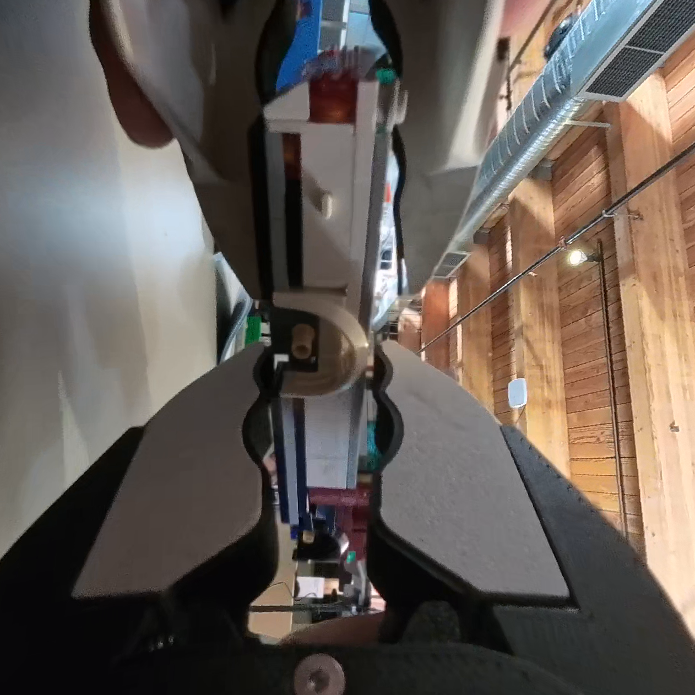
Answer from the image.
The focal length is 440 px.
What is the depth value of point [688, 164]?
=> about 3011 millimeters
What's the z-distance of point [567, 53] from the camera?
=> about 2959 millimeters
What depth does the camera see point [403, 577] at?
=> about 68 millimeters
